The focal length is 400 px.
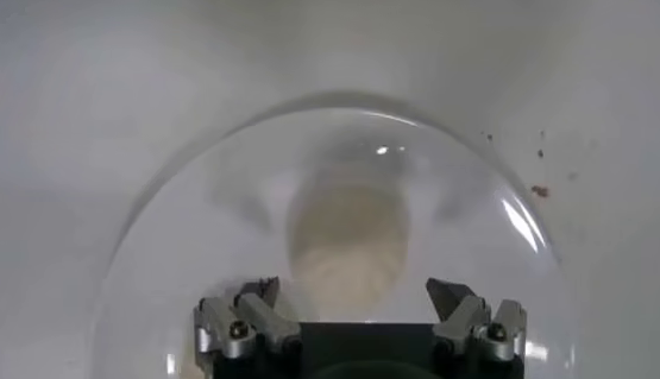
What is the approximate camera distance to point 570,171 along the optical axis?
1.018 ft

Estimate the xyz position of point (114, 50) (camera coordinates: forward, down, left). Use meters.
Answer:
(0.284, -0.099, 0.154)

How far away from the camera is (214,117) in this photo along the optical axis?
28.5 cm

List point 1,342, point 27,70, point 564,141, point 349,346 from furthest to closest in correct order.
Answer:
point 564,141, point 27,70, point 1,342, point 349,346

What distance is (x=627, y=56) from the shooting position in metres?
0.329

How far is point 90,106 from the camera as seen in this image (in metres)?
0.278

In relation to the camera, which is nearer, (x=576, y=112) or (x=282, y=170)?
(x=282, y=170)

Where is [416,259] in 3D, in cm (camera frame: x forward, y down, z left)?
(28.3, 5.1, -6.3)

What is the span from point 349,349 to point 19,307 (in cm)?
23.6

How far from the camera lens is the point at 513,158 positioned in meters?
0.306

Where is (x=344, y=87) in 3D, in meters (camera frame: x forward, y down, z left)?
(0.298, -0.077, -0.011)

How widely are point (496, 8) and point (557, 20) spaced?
0.177ft

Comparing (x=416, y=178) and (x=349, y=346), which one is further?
(x=416, y=178)

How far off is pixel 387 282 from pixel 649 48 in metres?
0.304

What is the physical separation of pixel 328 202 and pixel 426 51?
144 millimetres

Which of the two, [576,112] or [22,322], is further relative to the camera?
[576,112]

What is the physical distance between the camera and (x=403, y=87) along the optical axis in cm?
30.4

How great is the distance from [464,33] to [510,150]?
100 mm

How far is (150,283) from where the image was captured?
24.9cm

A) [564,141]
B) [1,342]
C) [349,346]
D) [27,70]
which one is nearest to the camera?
[349,346]

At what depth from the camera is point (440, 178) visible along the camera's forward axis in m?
0.283

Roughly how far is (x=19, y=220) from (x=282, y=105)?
0.192m

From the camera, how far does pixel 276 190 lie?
0.271 metres
